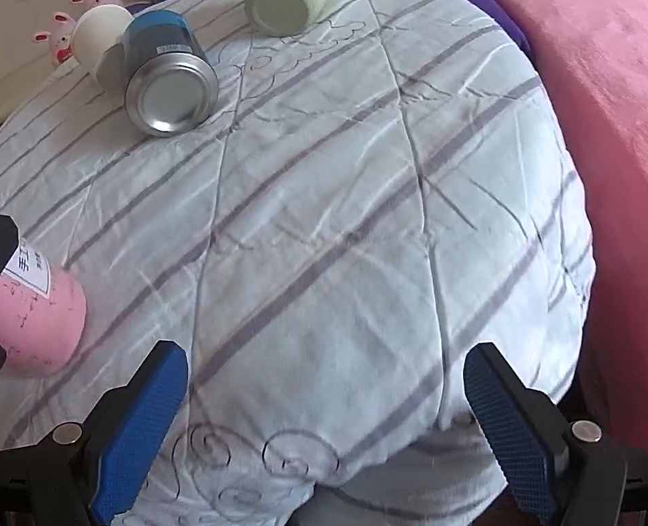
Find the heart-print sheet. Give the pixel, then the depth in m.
There isn't a heart-print sheet in this view.
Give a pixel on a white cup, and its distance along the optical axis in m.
(99, 33), 0.302 m
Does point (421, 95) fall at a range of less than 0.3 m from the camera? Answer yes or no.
Yes
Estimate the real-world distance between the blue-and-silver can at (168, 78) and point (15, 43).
Around 1.626 m
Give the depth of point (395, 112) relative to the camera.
Around 0.230 m
